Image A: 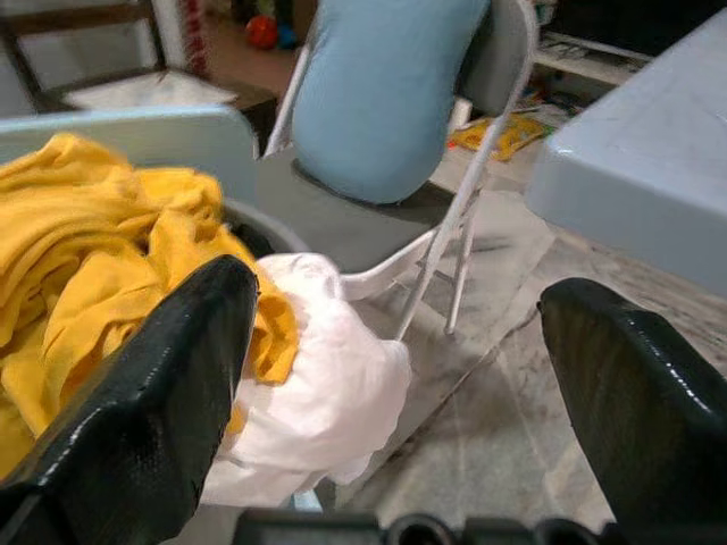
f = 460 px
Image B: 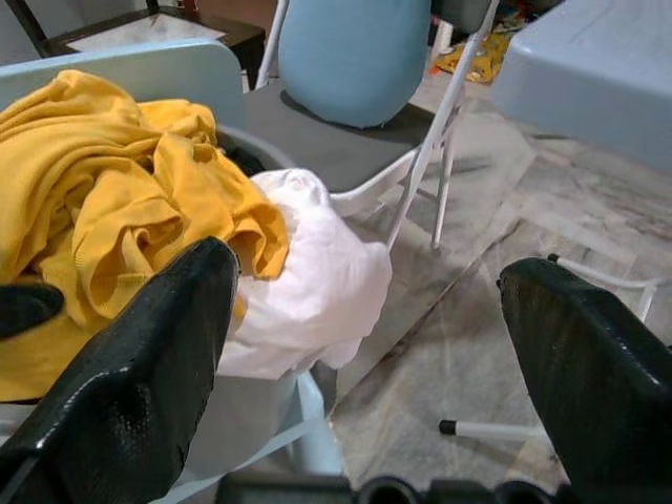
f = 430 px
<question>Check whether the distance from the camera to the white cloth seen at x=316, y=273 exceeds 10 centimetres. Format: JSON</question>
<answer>{"answer": true}</answer>
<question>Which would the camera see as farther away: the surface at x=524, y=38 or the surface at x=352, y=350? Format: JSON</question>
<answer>{"answer": "surface at x=352, y=350"}</answer>
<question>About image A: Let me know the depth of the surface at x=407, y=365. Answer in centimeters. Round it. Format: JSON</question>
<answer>{"answer_cm": 34}</answer>
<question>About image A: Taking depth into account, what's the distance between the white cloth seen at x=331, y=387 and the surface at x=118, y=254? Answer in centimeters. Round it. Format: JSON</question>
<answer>{"answer_cm": 16}</answer>
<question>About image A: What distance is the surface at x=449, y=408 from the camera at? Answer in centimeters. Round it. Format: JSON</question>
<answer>{"answer_cm": 98}</answer>
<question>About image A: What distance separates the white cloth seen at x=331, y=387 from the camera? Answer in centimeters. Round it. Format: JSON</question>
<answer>{"answer_cm": 29}</answer>
